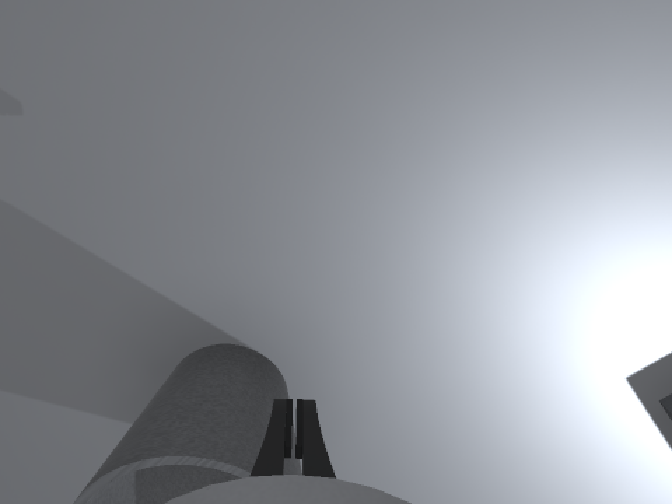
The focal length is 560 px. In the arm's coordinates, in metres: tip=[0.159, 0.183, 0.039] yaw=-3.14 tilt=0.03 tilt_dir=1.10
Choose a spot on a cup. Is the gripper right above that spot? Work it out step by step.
Cup: pixel (195, 429)
Spot straight below the gripper: (301, 273)
Gap right in the picture ~ -0.032 m
Gap up in the picture ~ -0.026 m
Picture right, in the arm's axes = (cos(yaw), sin(yaw)) = (cos(-3.14), sin(-3.14)) = (-1.000, -0.002)
Picture up, in the arm's axes = (-sin(yaw), cos(yaw)) = (0.002, -1.000)
Move = gap right * picture right + gap up * picture up = -0.032 * (-1.000, -0.002) + (-0.026) * (0.002, -1.000) = (0.032, 0.026) m
Goal = tip + move = (0.159, 0.183) + (0.032, 0.026) = (0.191, 0.209) m
Distance to move = sqrt(0.032**2 + 0.026**2) = 0.041 m
Lined up (within 0.02 m)? 0.041 >= 0.02, so no
